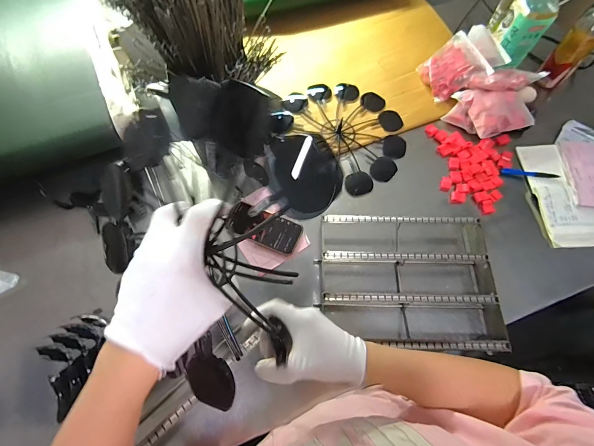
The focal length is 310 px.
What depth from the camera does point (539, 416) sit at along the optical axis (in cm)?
31.7

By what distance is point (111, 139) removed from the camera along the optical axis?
673mm

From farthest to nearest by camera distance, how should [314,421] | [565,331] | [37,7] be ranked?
[565,331] → [37,7] → [314,421]

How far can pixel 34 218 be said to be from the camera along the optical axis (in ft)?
2.11

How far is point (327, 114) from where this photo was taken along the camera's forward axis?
76.1 centimetres

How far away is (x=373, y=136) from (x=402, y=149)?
0.07 m

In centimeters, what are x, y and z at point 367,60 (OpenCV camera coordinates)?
(19.2, -44.1, 84.5)

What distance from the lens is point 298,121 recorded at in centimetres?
74.6

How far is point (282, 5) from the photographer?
0.97m

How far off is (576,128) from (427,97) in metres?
0.36

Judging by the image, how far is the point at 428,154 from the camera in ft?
2.40

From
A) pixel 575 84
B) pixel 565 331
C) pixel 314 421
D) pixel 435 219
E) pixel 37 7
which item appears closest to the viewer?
pixel 314 421

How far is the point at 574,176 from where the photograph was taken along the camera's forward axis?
69.1 centimetres

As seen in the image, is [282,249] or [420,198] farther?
[420,198]

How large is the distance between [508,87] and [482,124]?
0.336 ft

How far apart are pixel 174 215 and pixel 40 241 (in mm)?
540

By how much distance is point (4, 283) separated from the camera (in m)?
0.61

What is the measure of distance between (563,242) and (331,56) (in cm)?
70.9

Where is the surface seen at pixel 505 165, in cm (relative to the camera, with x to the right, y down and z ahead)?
(47.8, -13.3, 71.0)

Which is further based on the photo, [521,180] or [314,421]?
[521,180]

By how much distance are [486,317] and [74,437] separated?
61.3 centimetres

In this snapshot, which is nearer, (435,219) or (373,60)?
(435,219)

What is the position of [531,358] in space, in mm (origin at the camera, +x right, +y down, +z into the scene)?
(1088, 631, 1441)
